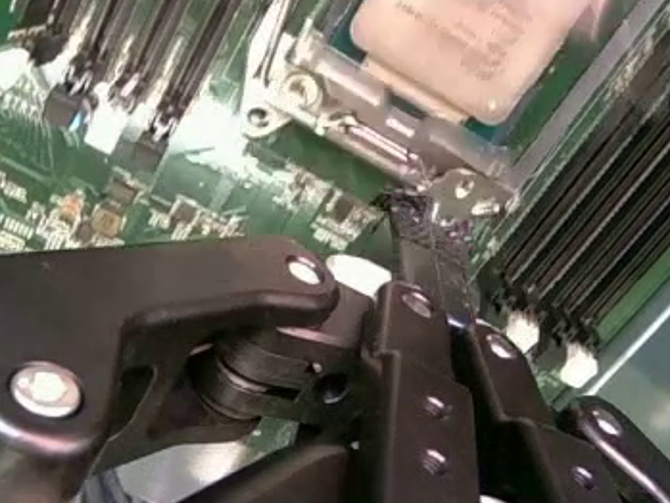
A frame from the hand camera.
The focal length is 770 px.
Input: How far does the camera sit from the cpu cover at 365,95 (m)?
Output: Around 0.179 m.
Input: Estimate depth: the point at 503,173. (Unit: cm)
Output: Around 19.1 cm.
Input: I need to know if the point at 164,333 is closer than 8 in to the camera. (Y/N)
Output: Y.
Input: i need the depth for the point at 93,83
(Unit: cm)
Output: Around 17.5 cm.
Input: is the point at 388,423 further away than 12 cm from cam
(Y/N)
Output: N.
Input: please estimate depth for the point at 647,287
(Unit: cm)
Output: Around 20.8 cm.
